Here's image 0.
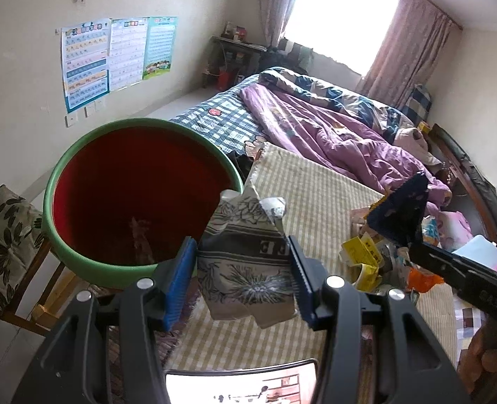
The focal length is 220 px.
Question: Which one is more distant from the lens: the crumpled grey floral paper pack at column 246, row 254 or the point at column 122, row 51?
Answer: point at column 122, row 51

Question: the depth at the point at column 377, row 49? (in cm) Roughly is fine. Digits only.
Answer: 185

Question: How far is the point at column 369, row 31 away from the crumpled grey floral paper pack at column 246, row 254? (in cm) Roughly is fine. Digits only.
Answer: 309

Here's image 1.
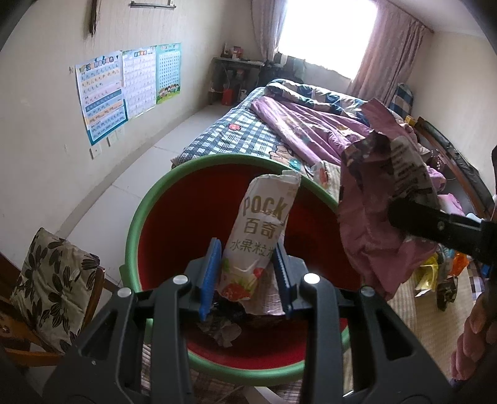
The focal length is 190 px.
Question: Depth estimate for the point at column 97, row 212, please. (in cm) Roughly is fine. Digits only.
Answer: 105

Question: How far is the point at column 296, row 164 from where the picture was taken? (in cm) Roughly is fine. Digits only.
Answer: 96

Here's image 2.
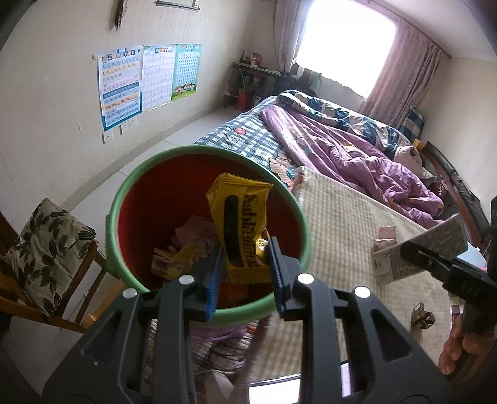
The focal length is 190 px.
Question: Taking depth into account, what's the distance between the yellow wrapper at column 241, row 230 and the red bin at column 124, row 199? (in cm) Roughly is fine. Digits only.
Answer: 17

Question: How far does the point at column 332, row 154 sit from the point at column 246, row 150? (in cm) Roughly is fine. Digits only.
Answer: 57

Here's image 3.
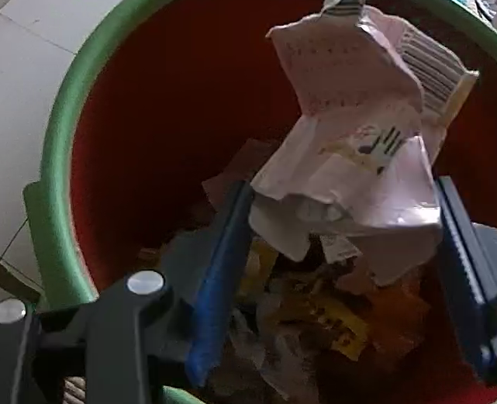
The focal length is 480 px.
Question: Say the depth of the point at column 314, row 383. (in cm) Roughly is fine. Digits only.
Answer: 30

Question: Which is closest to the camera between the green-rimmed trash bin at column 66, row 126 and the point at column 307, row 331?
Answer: green-rimmed trash bin at column 66, row 126

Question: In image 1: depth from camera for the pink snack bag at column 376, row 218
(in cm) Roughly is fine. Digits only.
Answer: 10

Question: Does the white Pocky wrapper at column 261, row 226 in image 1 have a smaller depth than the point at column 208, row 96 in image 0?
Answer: yes

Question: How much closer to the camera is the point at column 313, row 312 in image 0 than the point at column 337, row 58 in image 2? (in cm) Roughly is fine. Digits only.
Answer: 189

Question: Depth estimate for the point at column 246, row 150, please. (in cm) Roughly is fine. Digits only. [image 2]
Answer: 102

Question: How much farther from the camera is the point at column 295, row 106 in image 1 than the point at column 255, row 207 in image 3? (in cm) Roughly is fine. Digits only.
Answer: 133

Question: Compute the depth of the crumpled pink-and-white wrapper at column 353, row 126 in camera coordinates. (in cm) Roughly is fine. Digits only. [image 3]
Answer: 10

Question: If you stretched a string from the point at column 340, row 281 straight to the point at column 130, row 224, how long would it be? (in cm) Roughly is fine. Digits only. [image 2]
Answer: 30

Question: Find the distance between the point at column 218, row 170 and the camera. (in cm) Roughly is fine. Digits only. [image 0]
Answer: 29

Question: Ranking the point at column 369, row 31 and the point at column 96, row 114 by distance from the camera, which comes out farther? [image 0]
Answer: point at column 369, row 31

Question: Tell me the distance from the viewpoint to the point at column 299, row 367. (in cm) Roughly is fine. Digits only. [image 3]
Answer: 30

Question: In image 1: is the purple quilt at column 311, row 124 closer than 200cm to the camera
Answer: yes

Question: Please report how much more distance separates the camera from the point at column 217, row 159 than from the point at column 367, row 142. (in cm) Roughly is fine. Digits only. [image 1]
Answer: 12

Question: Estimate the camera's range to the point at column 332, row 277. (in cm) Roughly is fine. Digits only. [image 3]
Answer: 29

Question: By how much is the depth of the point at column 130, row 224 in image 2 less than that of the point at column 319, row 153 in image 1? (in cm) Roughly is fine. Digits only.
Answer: 80

